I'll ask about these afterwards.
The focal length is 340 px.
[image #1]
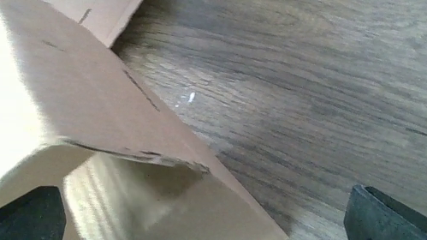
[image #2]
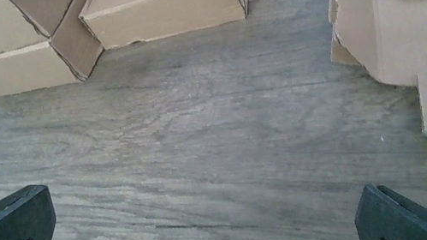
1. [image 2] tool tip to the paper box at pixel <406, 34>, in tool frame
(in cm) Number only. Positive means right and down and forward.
14.4, -0.4, 16.0
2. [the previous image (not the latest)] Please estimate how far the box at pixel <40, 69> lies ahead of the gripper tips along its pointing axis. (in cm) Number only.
0.6
